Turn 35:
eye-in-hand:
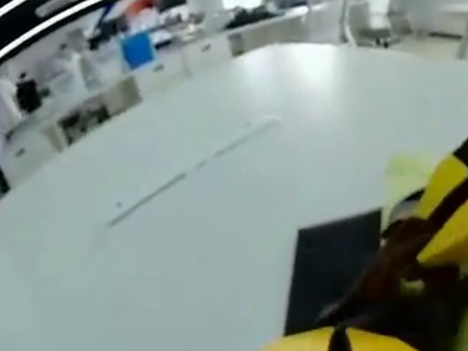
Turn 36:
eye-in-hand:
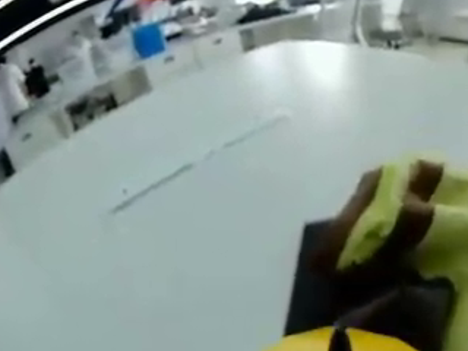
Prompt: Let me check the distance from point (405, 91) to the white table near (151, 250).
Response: The estimated distance from the white table near (151, 250) to point (405, 91) is 44.5 cm.

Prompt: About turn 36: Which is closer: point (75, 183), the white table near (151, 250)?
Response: Weighing point (75, 183) against the white table near (151, 250) for camera distance, the nearer is the white table near (151, 250).

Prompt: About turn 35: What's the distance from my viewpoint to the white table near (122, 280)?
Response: Looking through the camera, the white table near (122, 280) is about 28.5 cm away.

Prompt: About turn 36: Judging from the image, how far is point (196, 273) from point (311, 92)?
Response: Measured in 3D, the distance from point (196, 273) to point (311, 92) is 39.3 cm.

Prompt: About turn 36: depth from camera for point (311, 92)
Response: The distance between the lens and point (311, 92) is 52.7 cm.

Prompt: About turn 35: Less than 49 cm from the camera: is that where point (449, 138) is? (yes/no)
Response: Yes

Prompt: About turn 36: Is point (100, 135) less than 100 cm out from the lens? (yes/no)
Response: Yes

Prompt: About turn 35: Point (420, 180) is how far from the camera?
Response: Measured from the camera, point (420, 180) is 25.0 cm away.

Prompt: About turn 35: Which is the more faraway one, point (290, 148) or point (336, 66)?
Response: Of point (290, 148) and point (336, 66), the one sitting further away is point (336, 66).

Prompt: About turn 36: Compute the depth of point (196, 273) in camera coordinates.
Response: The distance between the lens and point (196, 273) is 25.1 cm.

